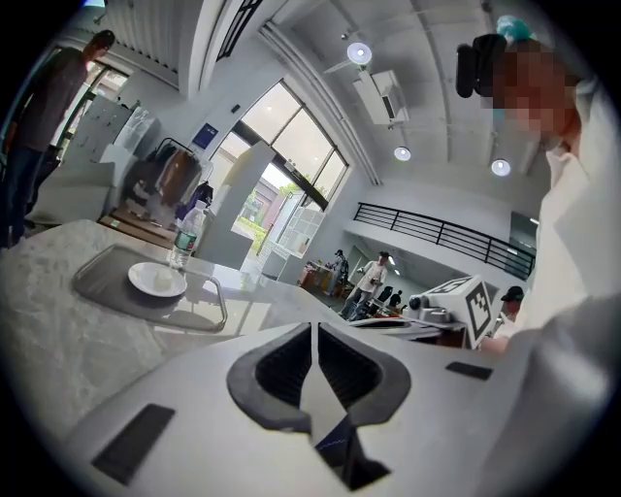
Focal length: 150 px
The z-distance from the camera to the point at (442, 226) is 3.44 m.
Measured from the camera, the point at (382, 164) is 5.40 m away.
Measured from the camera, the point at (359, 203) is 5.53 m away.
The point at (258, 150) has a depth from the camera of 1.55 m.
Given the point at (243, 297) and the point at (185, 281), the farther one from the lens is the point at (243, 297).
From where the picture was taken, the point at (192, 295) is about 0.31 m away.
